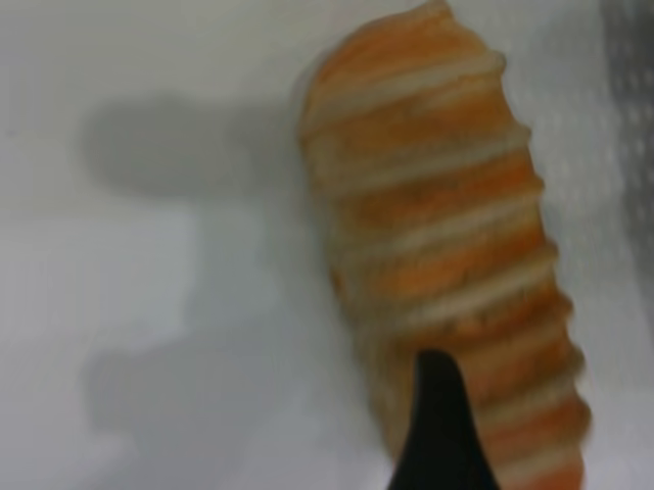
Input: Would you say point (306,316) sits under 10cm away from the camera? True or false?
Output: false
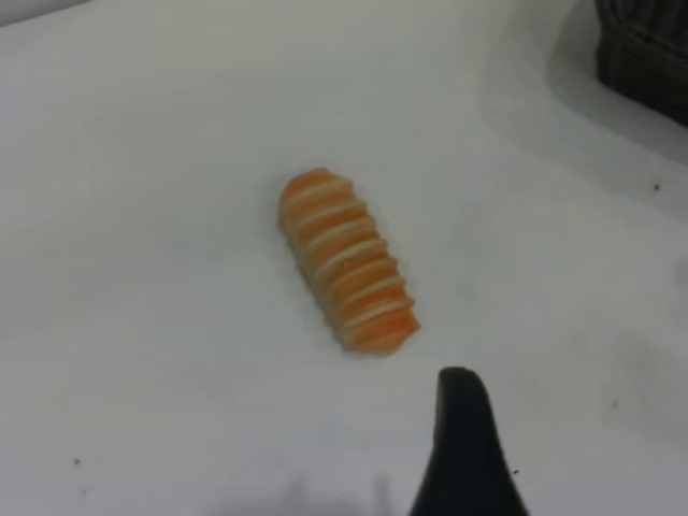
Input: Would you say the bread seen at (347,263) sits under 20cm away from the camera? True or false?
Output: false
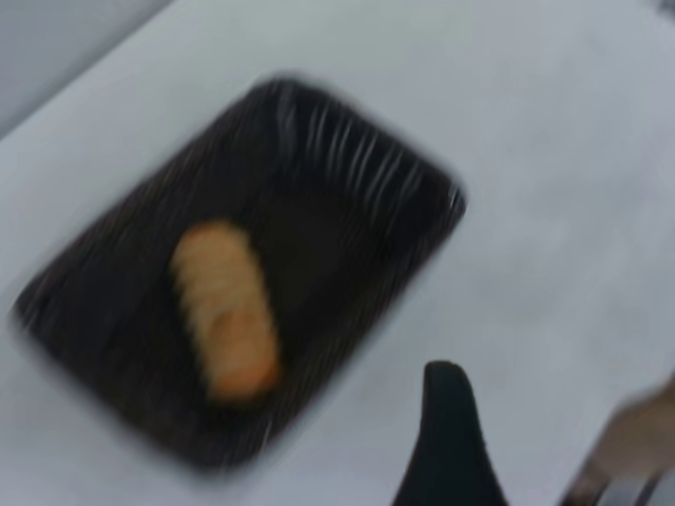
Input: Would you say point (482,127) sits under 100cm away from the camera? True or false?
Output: true
